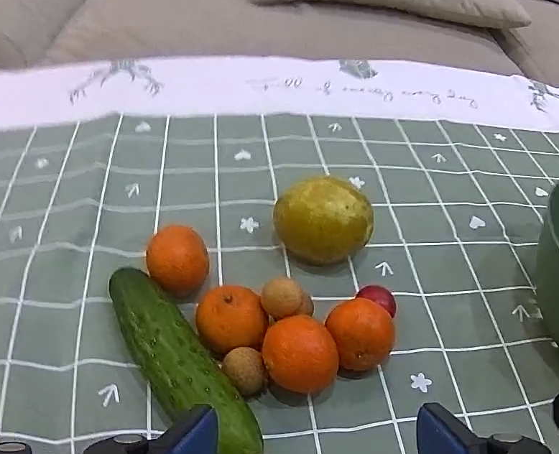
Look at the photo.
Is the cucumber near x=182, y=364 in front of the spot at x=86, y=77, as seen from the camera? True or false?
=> true
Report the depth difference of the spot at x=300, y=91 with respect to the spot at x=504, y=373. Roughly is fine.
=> 26 cm
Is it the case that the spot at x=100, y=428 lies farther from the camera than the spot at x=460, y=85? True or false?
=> false
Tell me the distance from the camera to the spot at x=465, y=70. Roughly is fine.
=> 70 cm
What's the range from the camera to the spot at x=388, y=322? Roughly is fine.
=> 31 cm
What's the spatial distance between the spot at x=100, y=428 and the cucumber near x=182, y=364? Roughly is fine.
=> 6 cm
